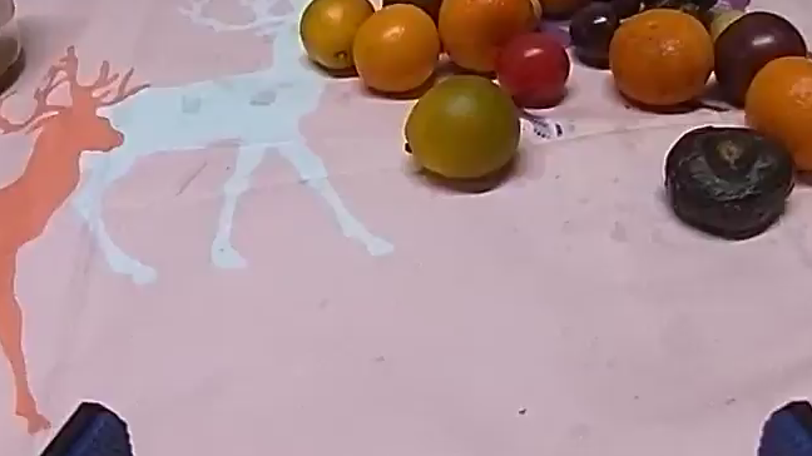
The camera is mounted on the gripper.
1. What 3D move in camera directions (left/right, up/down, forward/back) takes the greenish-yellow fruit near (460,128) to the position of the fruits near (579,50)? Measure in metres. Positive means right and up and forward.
[+0.056, +0.042, +0.069]
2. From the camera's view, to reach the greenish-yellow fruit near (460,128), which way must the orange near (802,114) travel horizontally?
left
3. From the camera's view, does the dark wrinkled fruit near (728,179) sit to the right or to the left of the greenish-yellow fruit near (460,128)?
right
